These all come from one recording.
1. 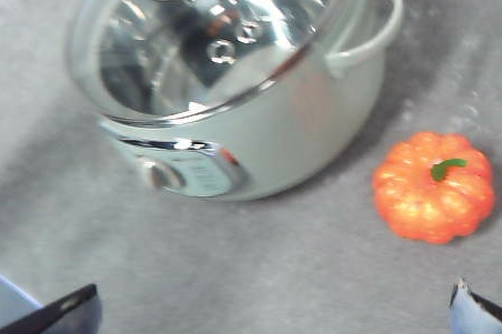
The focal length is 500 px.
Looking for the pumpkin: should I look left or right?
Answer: right
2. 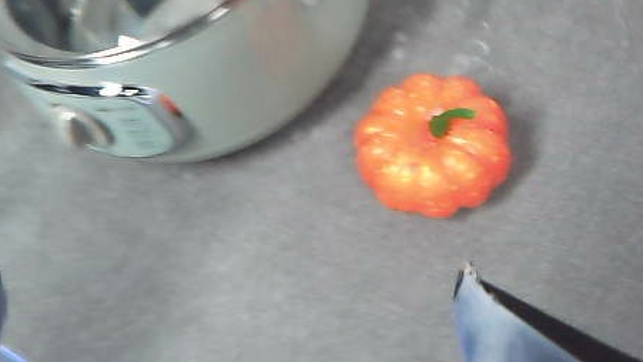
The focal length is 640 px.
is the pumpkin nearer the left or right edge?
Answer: right
